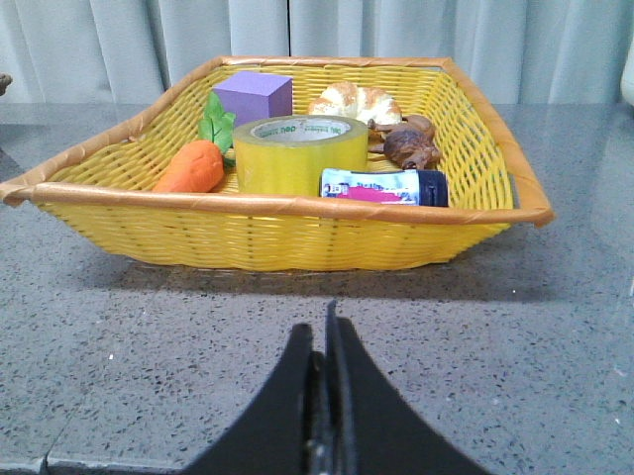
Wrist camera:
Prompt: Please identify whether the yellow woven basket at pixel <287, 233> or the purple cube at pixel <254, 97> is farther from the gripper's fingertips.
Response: purple cube

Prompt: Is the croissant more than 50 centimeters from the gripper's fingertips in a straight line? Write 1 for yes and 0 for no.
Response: 0

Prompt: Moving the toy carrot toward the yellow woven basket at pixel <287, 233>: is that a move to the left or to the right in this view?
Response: right

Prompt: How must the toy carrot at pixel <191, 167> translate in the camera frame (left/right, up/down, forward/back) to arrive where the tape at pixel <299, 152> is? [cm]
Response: right 8.5, up 0.8, back 2.7

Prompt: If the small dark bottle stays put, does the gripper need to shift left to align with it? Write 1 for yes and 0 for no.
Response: 0

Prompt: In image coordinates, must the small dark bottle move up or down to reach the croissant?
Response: up

